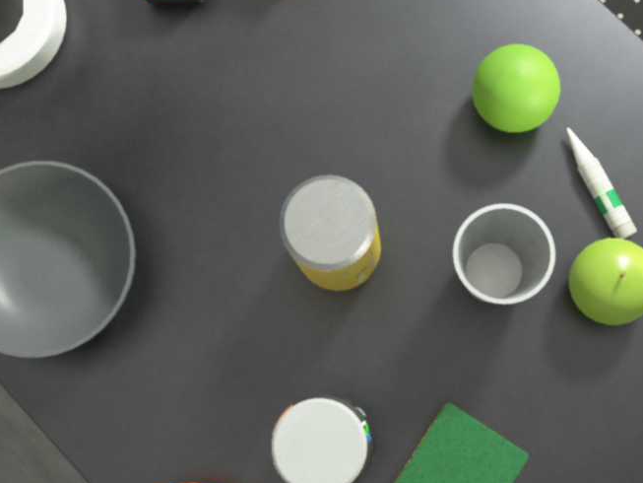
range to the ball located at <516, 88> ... 0.77 meters
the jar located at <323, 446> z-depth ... 0.68 meters
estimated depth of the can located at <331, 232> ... 0.71 meters
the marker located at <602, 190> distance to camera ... 0.81 meters
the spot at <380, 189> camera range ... 0.84 meters
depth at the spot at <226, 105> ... 0.86 meters
